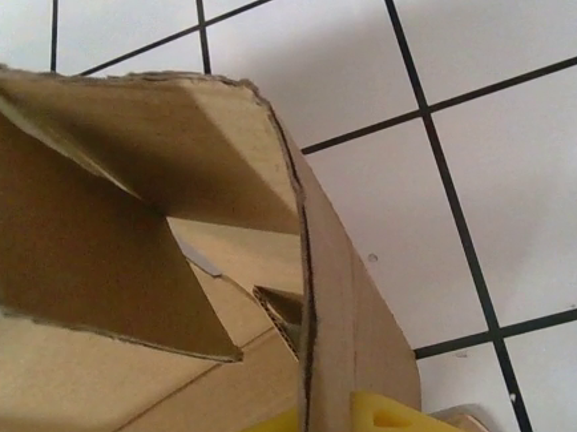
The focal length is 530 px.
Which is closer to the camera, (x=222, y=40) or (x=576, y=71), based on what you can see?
(x=576, y=71)

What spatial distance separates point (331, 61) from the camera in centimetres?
25.6

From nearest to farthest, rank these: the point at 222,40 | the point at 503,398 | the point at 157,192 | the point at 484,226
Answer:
the point at 157,192 < the point at 503,398 < the point at 484,226 < the point at 222,40

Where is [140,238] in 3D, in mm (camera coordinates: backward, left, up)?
(-110, 30, -5)

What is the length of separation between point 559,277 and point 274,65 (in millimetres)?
167

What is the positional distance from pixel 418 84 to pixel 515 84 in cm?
4.1

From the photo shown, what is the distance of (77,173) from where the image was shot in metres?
0.10

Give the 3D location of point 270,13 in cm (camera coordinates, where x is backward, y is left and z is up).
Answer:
(-28.3, 0.9, 10.7)

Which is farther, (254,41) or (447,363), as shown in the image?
(254,41)

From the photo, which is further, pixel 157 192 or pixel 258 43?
pixel 258 43

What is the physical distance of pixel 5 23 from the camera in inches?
14.41

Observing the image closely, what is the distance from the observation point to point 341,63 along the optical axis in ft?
0.83

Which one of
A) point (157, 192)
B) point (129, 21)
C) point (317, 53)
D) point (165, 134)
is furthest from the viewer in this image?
point (129, 21)

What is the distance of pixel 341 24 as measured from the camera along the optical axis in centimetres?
26.2

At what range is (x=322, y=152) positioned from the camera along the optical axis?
23.8 cm

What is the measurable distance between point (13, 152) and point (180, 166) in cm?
2.6

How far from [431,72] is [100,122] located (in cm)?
17.9

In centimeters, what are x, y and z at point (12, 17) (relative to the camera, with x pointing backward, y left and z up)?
(-36.6, 18.2, 13.1)

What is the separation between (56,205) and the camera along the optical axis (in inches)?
3.50

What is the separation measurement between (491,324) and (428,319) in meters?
0.02

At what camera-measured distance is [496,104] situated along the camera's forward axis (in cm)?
21.5

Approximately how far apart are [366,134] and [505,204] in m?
0.07

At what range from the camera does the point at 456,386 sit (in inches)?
7.09
